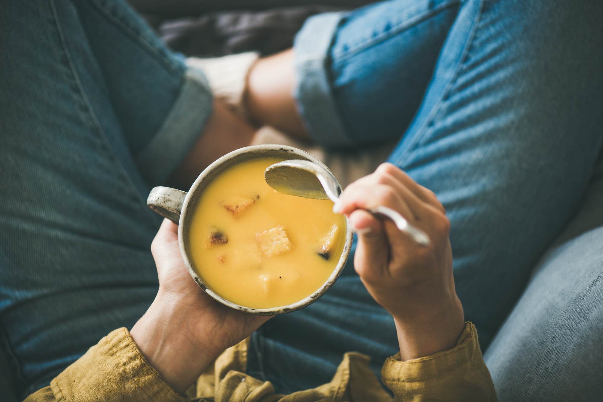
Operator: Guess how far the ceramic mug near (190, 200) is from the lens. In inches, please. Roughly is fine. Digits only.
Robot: 14
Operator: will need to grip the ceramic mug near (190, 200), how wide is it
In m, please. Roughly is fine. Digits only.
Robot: 0.11
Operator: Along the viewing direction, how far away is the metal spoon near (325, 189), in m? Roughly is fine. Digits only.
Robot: 0.31
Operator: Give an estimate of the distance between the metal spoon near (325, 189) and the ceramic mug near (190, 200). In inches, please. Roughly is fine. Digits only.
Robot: 4
